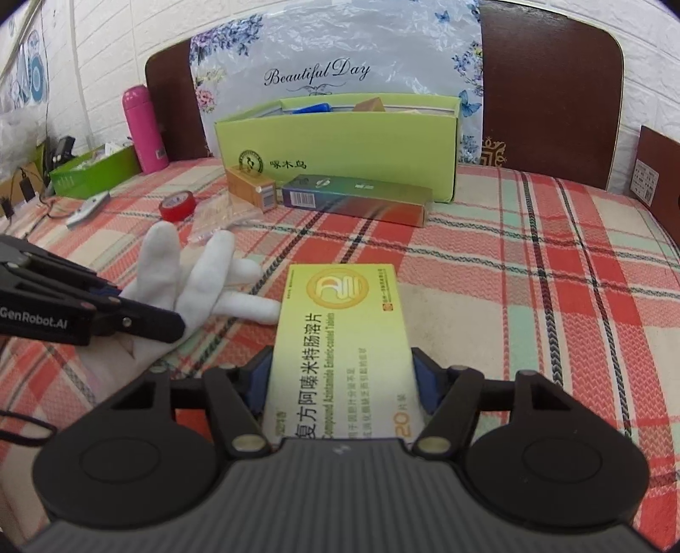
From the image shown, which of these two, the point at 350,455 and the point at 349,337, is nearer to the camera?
the point at 350,455

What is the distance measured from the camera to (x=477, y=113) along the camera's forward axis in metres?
0.352

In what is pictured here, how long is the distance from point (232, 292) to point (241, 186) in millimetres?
170

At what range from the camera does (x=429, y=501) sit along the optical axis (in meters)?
0.041

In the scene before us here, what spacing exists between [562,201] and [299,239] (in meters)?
0.288

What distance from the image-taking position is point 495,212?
10.96 inches

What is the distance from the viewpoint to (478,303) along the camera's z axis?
193mm

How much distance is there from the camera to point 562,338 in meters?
0.161

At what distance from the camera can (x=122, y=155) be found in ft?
1.672

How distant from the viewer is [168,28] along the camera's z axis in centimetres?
41.4

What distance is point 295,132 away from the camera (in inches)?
11.77

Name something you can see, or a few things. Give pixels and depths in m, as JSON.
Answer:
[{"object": "flat yellow medicine box", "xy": [340, 315], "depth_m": 0.146}, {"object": "pink bottle", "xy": [143, 128], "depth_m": 0.493}]

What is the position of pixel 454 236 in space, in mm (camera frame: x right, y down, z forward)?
(96, -33, 255)

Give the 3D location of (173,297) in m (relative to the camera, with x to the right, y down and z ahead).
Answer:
(-0.096, 0.013, 0.164)

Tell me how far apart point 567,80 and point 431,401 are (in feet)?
1.409

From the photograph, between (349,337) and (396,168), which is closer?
(349,337)

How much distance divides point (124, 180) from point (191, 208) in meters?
0.366
